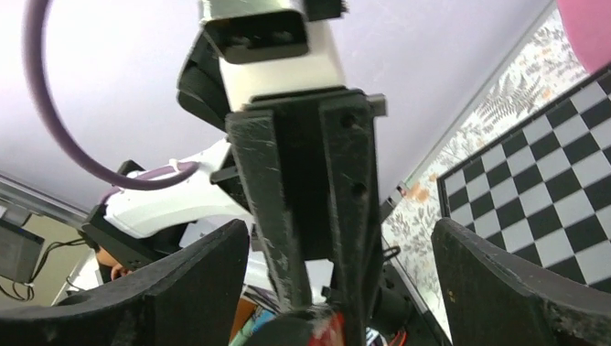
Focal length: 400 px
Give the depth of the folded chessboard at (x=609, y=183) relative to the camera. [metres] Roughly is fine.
0.39 m
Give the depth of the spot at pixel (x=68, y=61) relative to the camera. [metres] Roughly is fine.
0.68 m
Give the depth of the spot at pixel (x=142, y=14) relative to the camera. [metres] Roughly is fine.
0.66 m
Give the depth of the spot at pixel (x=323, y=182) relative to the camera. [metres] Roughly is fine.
0.21 m
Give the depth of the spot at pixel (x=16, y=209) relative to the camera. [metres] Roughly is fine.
0.71 m
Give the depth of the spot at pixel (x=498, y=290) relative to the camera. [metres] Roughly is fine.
0.08 m
